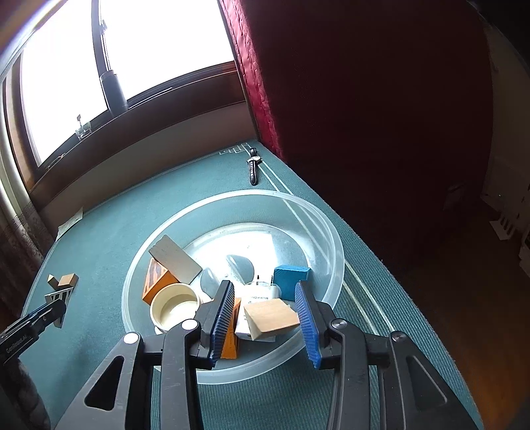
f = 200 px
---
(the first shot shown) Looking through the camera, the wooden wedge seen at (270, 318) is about 125 mm away.
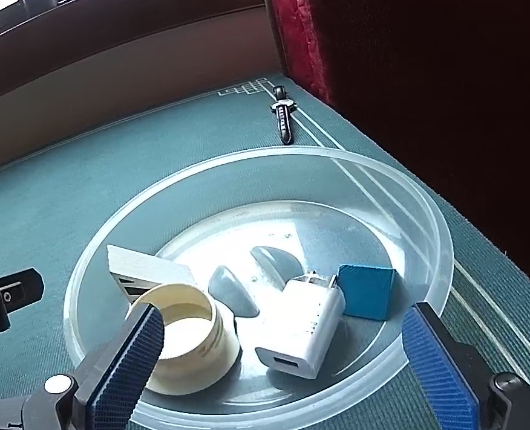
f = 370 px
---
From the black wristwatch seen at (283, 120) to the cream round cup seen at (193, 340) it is 286 mm.
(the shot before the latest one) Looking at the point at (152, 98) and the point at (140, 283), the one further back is the point at (152, 98).
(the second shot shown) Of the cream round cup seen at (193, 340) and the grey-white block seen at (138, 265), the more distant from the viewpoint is the grey-white block.
